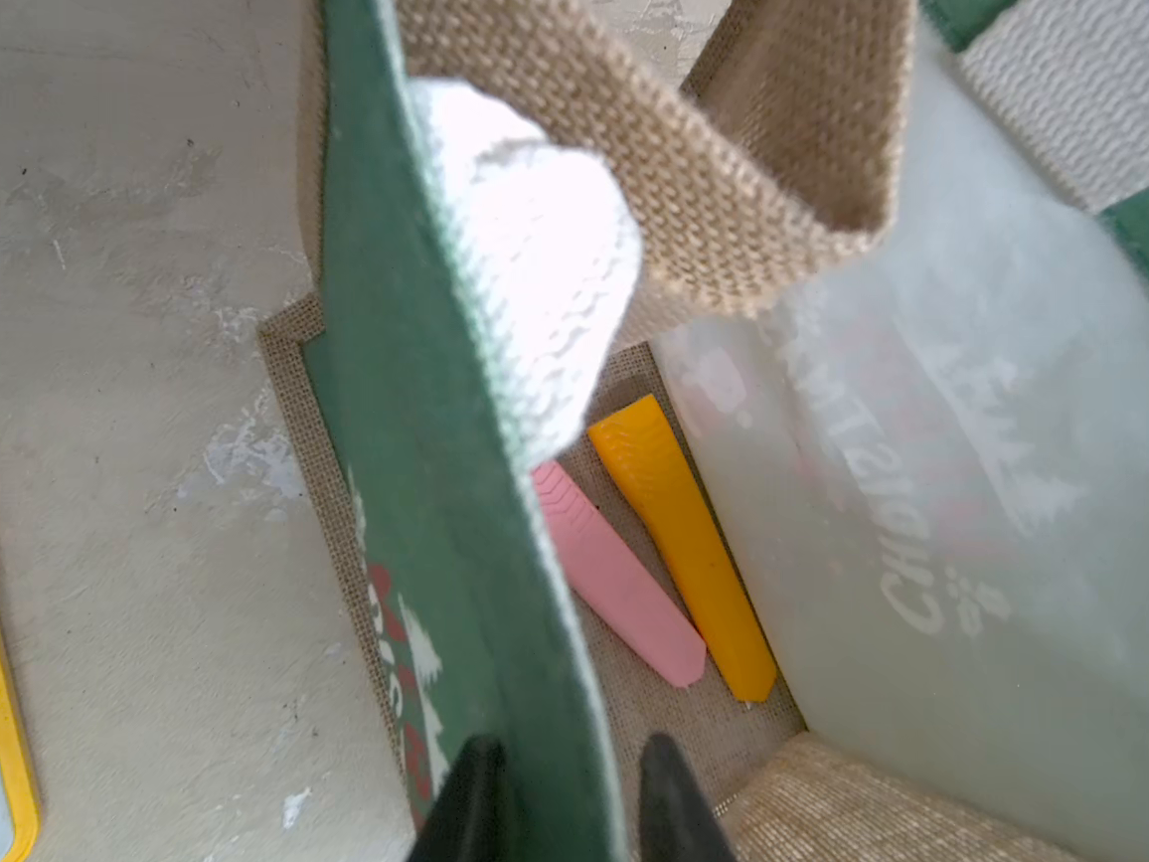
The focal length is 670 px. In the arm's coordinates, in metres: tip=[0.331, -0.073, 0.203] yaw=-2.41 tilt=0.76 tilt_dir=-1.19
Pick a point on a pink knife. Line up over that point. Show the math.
Pink knife: at (610, 572)
Going straight down, the gripper lands at: (429, 630)
Offset right in the image ≈ 0.073 m
Offset up in the image ≈ 0.020 m
Image right, in the arm's axes = (cos(yaw), sin(yaw)) = (cos(-2.41), sin(-2.41)) = (-0.744, -0.668)
Image up, in the arm's axes = (-sin(yaw), cos(yaw)) = (0.668, -0.744)
Move = offset right * image right + offset up * image up = 0.073 * (-0.744, -0.668) + 0.020 * (0.668, -0.744) = (-0.041, -0.064) m
Target = tip + move = (0.331, -0.073) + (-0.041, -0.064) = (0.290, -0.137) m
Length of the move = sqrt((-0.041)^2 + (-0.064)^2) = 0.076 m
Lined up before the move (within 0.02 m)? 0.076 >= 0.02, so no
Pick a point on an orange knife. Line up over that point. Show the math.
Orange knife: at (689, 551)
Going straight down, the gripper lands at: (429, 630)
Offset right in the image ≈ 0.115 m
Offset up in the image ≈ 0.030 m
Image right, in the arm's axes = (cos(yaw), sin(yaw)) = (cos(-2.41), sin(-2.41)) = (-0.744, -0.668)
Image up, in the arm's axes = (-sin(yaw), cos(yaw)) = (0.668, -0.744)
Move = offset right * image right + offset up * image up = 0.115 * (-0.744, -0.668) + 0.030 * (0.668, -0.744) = (-0.066, -0.099) m
Target = tip + move = (0.331, -0.073) + (-0.066, -0.099) = (0.265, -0.172) m
Length of the move = sqrt((-0.066)^2 + (-0.099)^2) = 0.119 m
Lined up before the move (within 0.02 m)? 0.119 >= 0.02, so no
